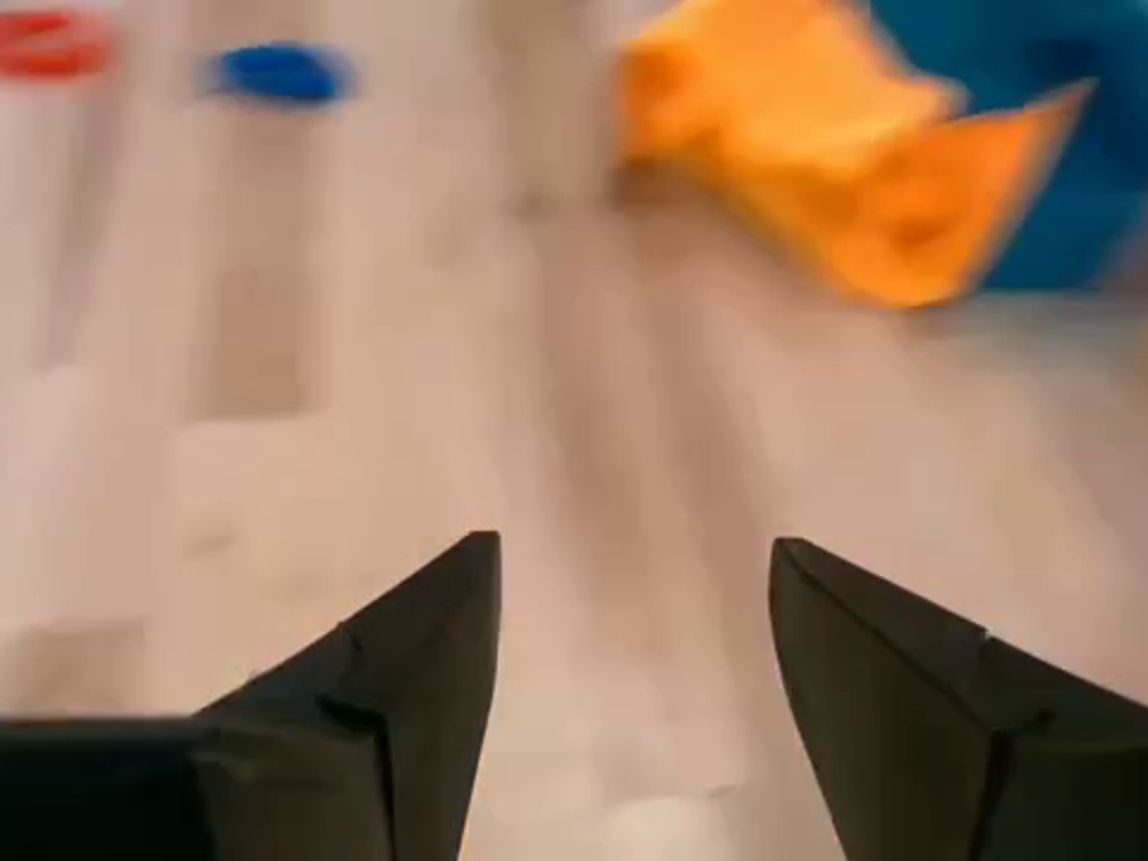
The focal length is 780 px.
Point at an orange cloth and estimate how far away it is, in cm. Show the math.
Location: (773, 99)
Edges: (622, 67), (1021, 209)
Apparent size = √((1021 - 622)² + (209 - 67)²) = 424 px
Actual size ≈ 19.2 cm
Distance from the camera = focal length · actual size / apparent size = 780 · 19.2 / 424 = 35.3 cm
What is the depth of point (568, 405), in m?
0.316
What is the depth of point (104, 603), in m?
0.244
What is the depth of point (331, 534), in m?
0.269
